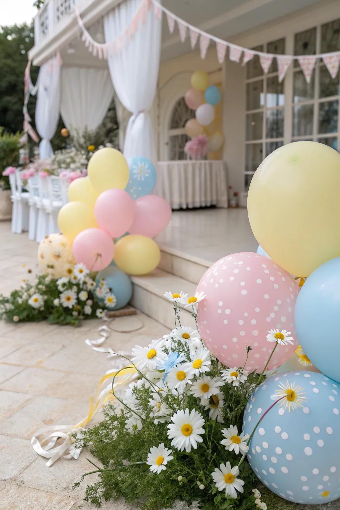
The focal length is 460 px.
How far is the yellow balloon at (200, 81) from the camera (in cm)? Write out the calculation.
Endpoints: (199, 71), (199, 91)
Real size ~ 30.6 cm
Size in pixels = 91 - 71 = 20 px
Distance from the camera = focal length * real size / size in pixels = 460 * 30.6 / 20 = 703.8 cm
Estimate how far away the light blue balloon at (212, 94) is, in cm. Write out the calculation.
Endpoints: (213, 85), (213, 106)
Real size ~ 31.7 cm
Size in pixels = 106 - 85 = 21 px
Distance from the camera = focal length * real size / size in pixels = 460 * 31.7 / 21 = 694.4 cm
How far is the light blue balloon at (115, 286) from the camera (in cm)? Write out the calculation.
Endpoints: (107, 267), (127, 305)
Real size ~ 33.8 cm
Size in pixels = sqrt((127 - 107)**2 + (305 - 267)**2) = 43 px
Distance from the camera = focal length * real size / size in pixels = 460 * 33.8 / 43 = 361.6 cm
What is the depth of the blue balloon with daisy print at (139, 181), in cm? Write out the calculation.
Endpoints: (136, 157), (136, 199)
Real size ~ 35.8 cm
Size in pixels = 199 - 157 = 42 px
Distance from the camera = focal length * real size / size in pixels = 460 * 35.8 / 42 = 392.1 cm
